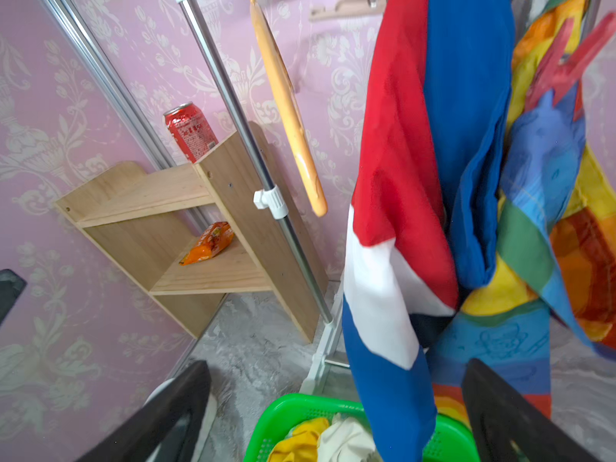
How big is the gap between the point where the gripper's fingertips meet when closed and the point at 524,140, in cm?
15.8

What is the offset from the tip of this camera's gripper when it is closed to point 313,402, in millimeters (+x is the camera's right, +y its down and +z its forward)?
(2, 243, 384)

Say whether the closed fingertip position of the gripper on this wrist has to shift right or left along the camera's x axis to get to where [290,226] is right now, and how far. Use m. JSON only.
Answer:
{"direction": "left", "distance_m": 0.039}

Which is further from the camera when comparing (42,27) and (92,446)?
(92,446)

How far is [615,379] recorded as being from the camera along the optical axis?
16.04 inches

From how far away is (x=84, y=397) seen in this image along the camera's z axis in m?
0.647

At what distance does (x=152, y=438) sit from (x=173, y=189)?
1.742 feet

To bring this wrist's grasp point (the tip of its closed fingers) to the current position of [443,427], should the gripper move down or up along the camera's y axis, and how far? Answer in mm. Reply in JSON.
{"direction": "down", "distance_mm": 229}

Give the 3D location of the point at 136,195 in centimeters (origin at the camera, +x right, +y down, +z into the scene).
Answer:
(-37.0, -7.3, 60.6)

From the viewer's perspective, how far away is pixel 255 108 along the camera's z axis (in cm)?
58.0

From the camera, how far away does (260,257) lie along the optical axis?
51.7 cm

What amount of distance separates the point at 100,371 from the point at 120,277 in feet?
0.676

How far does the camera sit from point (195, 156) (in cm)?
49.9

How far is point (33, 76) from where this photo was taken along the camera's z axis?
0.571m

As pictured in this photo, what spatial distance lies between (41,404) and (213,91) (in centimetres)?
70.0

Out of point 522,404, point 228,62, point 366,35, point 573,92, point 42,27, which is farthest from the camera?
point 42,27

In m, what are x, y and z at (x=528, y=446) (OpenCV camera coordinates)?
(0.055, 0.050, 0.060)

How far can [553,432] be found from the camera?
0.190 feet

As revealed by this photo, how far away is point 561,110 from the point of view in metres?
0.140

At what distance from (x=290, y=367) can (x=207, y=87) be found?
63.7 centimetres

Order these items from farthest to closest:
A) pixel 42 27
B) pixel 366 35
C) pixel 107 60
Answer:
pixel 107 60 → pixel 42 27 → pixel 366 35

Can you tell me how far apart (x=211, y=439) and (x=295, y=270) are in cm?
37.8

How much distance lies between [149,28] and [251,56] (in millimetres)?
235

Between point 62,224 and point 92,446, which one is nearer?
point 62,224

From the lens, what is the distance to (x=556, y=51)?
0.444ft

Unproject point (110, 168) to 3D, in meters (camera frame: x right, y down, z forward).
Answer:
(-0.471, -0.142, 0.674)

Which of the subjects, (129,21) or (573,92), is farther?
(129,21)
